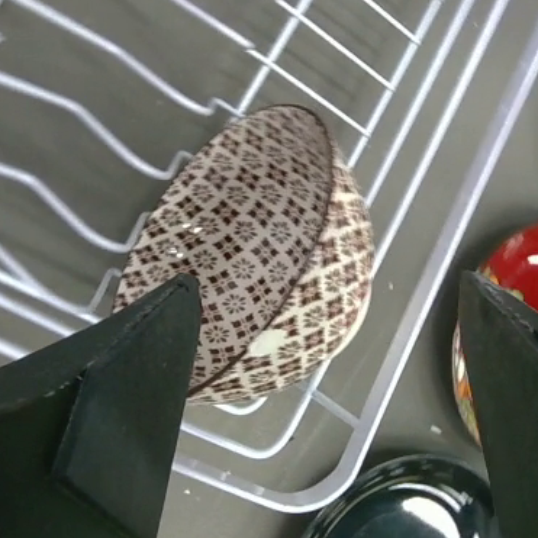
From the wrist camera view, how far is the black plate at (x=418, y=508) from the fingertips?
approx. 224 millimeters
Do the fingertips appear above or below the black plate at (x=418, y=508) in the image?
above
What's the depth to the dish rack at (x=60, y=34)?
approx. 256 millimeters
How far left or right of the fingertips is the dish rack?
122 millimeters to the left
